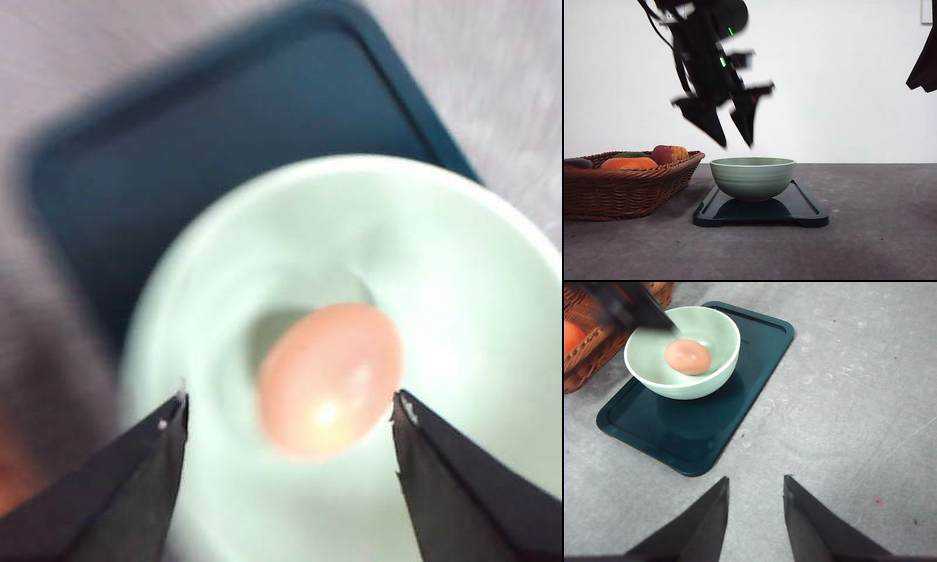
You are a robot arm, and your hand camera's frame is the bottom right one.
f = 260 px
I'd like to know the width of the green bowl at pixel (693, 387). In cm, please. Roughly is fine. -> 13 cm
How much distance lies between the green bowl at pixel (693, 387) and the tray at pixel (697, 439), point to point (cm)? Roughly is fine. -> 6 cm
